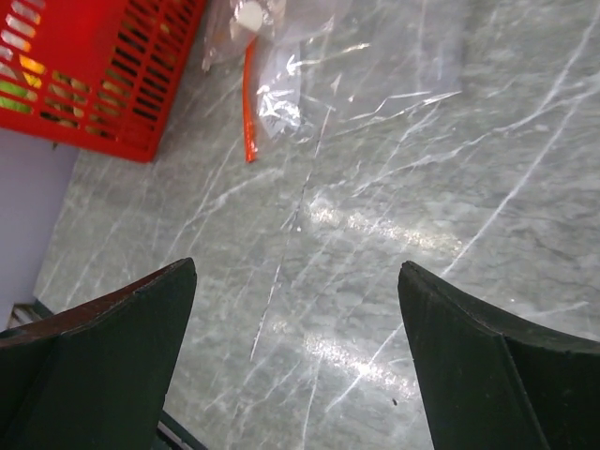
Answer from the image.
Q: Does the red basket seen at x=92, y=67 appear on the left or right relative to the tool tip?
A: The red basket is positioned to the gripper's left.
Q: Please estimate how far the red basket lies ahead of the gripper tips along its pointing axis.
A: The approach-axis offset between the TCP and the red basket is 33.1 cm.
